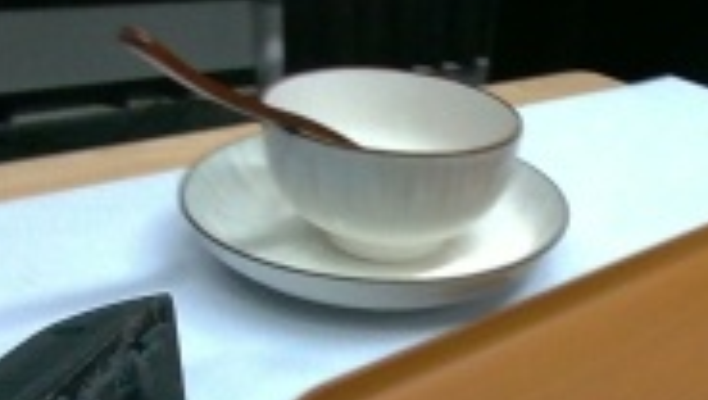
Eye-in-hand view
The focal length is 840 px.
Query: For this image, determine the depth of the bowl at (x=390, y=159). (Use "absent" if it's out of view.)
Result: around 33.3 centimetres
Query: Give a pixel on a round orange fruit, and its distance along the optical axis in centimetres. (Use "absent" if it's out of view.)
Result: absent
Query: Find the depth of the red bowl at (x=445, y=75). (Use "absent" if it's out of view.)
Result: absent
